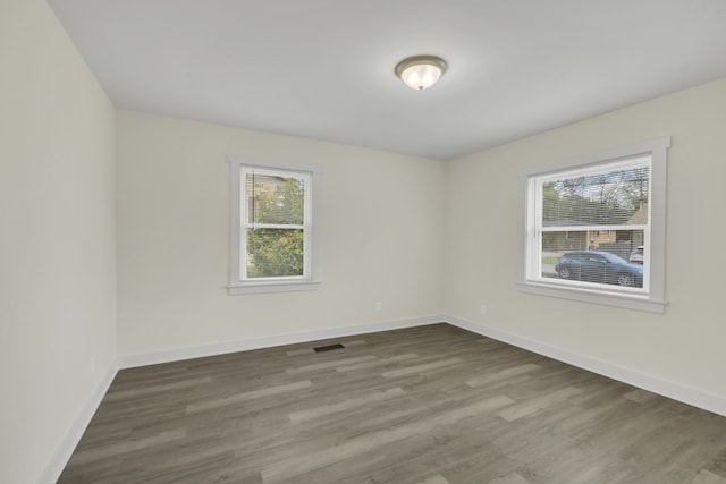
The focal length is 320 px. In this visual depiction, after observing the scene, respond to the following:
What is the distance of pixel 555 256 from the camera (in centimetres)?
383

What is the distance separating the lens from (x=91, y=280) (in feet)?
8.00

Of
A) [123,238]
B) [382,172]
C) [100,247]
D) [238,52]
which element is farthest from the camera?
[382,172]

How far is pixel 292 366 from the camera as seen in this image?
3.32 meters

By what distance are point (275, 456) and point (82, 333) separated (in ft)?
5.27

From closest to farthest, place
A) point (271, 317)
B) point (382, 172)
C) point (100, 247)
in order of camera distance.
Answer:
point (100, 247)
point (271, 317)
point (382, 172)

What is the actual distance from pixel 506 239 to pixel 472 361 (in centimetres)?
166

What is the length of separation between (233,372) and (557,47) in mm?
3780

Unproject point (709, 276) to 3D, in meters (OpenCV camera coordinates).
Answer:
(2.76, 0.27, 2.55)

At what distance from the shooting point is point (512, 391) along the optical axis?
2.82 metres

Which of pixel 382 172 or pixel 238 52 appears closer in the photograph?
pixel 238 52

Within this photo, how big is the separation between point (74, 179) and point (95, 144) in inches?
24.1

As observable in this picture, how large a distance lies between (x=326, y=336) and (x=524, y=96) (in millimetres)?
3480

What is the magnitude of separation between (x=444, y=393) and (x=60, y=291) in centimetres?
283

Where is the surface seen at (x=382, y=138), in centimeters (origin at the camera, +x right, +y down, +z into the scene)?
(25, -132, 409)

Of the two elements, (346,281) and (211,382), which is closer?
(211,382)

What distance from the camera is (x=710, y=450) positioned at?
204 cm

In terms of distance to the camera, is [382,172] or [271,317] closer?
[271,317]

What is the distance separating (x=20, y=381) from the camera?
57.8 inches

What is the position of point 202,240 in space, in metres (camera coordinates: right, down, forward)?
(-1.78, -0.01, 3.55)

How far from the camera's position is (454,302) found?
505 cm

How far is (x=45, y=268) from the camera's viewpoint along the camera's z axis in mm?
1720

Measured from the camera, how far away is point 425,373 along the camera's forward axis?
3.20 m
